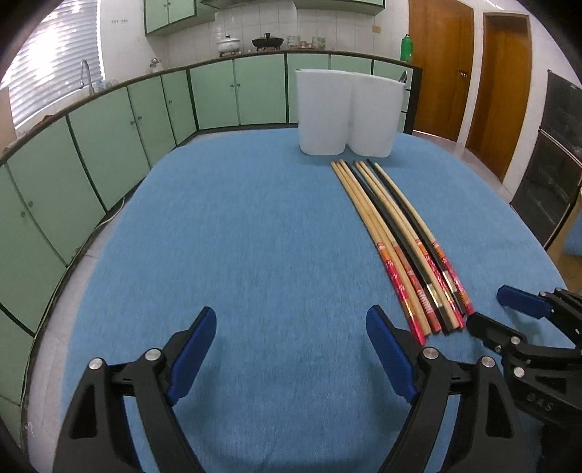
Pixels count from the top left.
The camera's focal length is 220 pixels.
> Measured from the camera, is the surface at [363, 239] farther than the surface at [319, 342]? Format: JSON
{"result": true}
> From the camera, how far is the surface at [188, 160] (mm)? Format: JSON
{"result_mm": 308}
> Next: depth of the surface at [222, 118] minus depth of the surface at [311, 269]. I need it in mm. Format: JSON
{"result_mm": 1665}
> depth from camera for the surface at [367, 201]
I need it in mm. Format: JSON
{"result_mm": 212}
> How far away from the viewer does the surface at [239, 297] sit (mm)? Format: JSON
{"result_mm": 148}
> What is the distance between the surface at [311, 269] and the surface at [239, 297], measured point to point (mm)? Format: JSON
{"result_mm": 56}
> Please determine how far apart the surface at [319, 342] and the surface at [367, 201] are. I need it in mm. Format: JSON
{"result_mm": 147}
